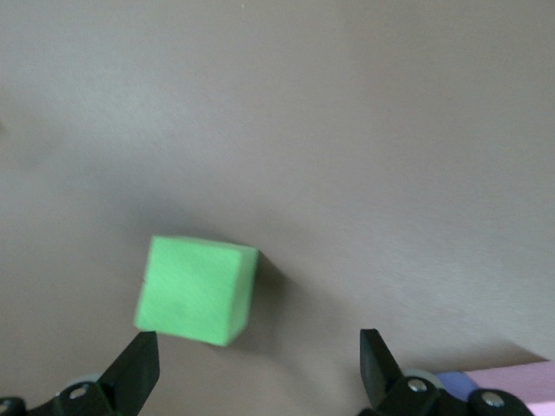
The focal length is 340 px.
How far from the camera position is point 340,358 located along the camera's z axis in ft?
0.822

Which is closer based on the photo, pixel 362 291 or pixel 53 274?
pixel 362 291

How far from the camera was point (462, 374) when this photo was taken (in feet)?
0.771

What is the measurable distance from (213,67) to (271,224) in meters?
0.144

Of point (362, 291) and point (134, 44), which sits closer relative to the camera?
point (362, 291)

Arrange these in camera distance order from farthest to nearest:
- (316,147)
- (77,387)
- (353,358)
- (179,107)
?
(179,107)
(316,147)
(353,358)
(77,387)

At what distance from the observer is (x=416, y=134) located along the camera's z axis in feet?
0.867

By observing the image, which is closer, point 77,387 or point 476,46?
point 77,387

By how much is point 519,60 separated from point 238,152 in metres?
0.230

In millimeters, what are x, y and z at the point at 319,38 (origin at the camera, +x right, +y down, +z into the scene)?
(35, -141, 284)

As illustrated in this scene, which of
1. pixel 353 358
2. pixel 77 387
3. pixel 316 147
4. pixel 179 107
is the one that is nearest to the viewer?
pixel 77 387

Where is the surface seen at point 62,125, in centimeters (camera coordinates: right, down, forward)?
(-19.2, -7.4, 30.7)

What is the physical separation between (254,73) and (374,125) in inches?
4.30

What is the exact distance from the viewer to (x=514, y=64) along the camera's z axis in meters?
0.261

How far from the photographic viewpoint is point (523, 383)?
20.8 centimetres

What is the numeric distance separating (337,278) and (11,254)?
10.94 inches

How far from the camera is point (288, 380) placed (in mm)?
253

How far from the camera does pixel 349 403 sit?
0.245m

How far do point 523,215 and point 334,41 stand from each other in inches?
7.84

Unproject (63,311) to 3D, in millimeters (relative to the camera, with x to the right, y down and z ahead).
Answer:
(-177, 86, 284)

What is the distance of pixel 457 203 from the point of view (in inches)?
9.99

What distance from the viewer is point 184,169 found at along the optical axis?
0.937 feet

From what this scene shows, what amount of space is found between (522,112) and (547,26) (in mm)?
72
